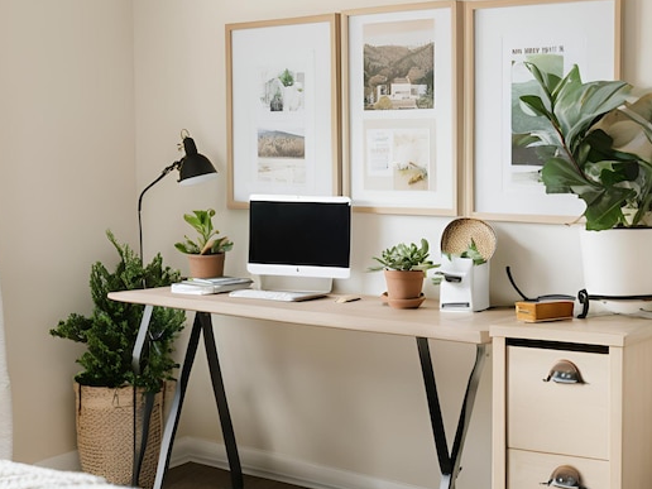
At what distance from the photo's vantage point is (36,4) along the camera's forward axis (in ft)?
11.9

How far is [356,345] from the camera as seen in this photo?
3537 mm

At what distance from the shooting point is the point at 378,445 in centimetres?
352

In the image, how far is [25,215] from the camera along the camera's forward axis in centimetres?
362

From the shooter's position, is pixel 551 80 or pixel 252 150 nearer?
pixel 551 80

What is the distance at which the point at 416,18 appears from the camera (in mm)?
3267

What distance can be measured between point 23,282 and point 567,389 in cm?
206

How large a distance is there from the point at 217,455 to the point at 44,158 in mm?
1358

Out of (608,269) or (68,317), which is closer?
(608,269)

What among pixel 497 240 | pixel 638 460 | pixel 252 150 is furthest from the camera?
pixel 252 150

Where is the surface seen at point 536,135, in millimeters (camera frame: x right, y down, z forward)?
(631, -326, 2984)

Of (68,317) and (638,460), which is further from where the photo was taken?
(68,317)

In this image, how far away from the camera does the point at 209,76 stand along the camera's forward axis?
3.84 meters

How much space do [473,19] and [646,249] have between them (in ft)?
3.07

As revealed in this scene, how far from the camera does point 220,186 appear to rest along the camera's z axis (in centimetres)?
384

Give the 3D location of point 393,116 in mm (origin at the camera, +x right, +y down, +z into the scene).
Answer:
(228, -430, 3345)

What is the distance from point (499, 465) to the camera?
103 inches

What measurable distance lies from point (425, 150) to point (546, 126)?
1.60 ft

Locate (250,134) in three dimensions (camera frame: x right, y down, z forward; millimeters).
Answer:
(-282, -412, 3711)

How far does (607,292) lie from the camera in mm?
2771

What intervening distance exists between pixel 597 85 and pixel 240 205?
150cm

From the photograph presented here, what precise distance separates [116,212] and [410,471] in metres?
1.57

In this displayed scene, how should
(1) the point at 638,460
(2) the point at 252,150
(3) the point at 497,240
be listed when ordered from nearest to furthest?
(1) the point at 638,460 → (3) the point at 497,240 → (2) the point at 252,150
